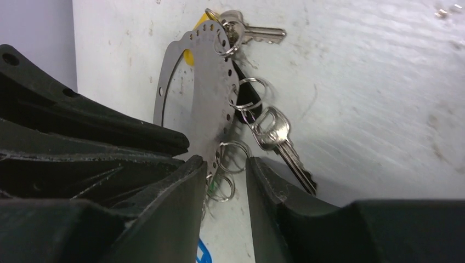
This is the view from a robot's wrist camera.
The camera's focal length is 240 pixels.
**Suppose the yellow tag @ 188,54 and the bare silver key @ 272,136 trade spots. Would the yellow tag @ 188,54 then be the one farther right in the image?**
yes

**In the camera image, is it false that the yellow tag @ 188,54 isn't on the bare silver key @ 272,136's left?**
yes

